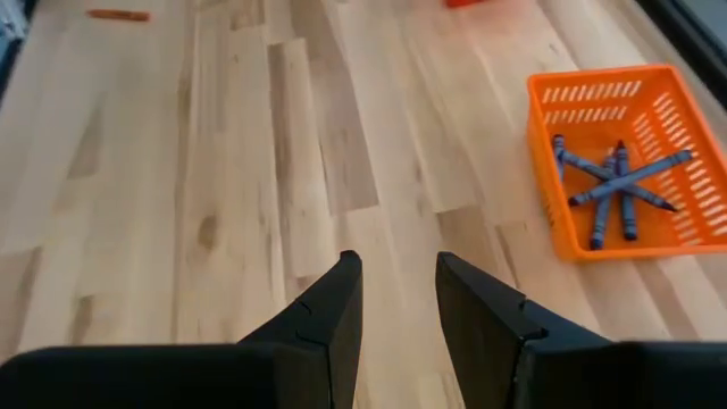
Someone who gets it right says the crayon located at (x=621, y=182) is on which side of the gripper in the camera view, left or right?
right

Ignoring the half of the frame that the crayon is in, which half remains to look at, right or left?
left

